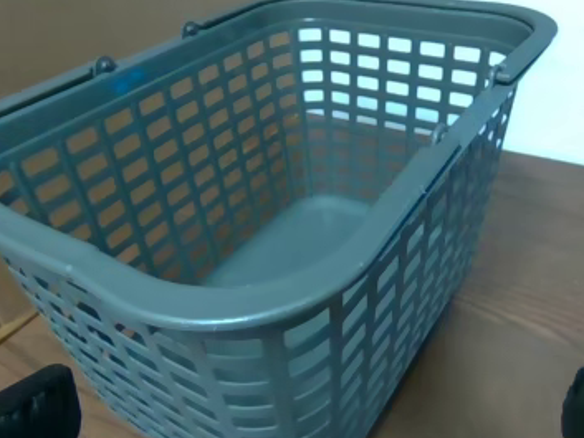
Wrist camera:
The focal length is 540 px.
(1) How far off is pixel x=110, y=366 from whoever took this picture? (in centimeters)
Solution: 34.9 cm
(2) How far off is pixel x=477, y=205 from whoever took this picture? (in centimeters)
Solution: 45.5 cm
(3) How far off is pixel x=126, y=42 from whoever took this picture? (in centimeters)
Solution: 60.8 cm
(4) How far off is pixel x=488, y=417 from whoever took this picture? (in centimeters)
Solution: 44.9 cm
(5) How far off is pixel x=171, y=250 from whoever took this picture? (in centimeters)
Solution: 52.2 cm
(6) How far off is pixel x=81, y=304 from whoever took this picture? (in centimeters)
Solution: 31.0 cm
